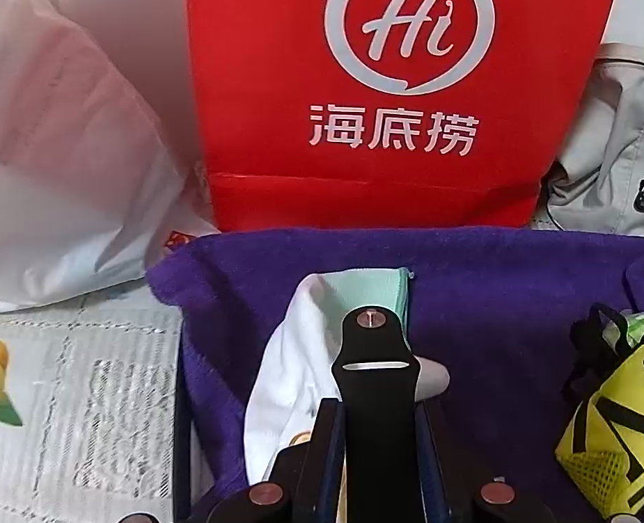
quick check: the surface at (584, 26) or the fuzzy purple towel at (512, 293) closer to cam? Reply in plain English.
The surface at (584, 26) is the nearer one.
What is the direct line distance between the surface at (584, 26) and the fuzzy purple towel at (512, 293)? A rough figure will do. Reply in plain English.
Roughly 178 mm.
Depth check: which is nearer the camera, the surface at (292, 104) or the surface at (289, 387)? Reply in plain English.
the surface at (289, 387)
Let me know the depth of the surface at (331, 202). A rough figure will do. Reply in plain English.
Around 272 mm.
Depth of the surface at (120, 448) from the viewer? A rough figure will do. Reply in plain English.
Estimated at 190 mm.
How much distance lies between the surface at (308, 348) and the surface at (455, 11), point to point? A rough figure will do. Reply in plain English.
I get 178 mm.
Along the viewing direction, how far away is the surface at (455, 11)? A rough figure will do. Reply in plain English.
Around 180 mm.
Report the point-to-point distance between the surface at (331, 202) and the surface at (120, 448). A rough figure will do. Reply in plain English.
Roughly 191 mm in a straight line.
